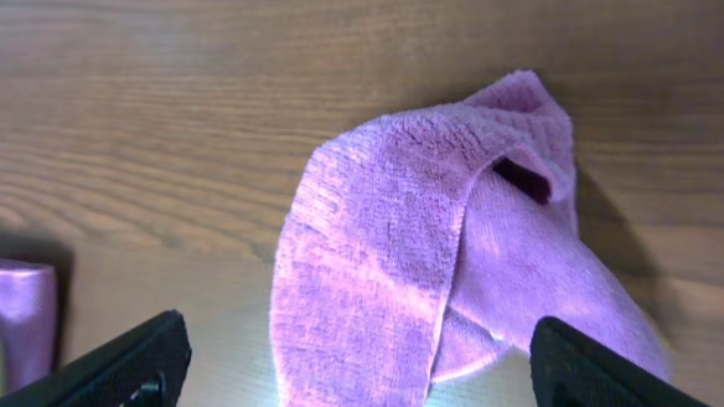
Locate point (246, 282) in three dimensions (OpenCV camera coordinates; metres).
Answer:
(-0.081, 0.055, 0.279)

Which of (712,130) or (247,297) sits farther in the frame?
(247,297)

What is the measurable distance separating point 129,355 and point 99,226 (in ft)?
1.029

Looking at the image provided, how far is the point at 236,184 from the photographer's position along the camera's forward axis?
290 millimetres

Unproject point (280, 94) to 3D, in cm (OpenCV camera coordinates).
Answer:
(-5.8, -7.7, 28.4)

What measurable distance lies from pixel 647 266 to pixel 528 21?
148mm

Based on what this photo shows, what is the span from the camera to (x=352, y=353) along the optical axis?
0.738 ft

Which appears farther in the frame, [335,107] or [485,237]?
[335,107]

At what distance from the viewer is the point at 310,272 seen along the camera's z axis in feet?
0.722

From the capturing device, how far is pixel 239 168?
29.0 centimetres

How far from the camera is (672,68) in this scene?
0.677 feet

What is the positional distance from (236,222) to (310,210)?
0.319 feet

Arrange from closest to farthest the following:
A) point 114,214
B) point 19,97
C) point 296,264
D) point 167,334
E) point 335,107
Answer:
point 167,334
point 296,264
point 335,107
point 114,214
point 19,97

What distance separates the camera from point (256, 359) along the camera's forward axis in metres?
0.271

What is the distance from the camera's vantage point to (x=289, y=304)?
9.05 inches

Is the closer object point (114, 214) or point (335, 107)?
point (335, 107)

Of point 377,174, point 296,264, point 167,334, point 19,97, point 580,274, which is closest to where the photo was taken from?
point 167,334

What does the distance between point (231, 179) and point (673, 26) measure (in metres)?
0.280

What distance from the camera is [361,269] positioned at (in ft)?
0.676

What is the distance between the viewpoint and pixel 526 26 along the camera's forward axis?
0.763ft

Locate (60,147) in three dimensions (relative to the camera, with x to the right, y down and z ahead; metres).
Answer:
(-0.276, -0.052, 0.359)

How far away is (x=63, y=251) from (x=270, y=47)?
0.253m

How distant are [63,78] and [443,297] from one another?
0.397 meters
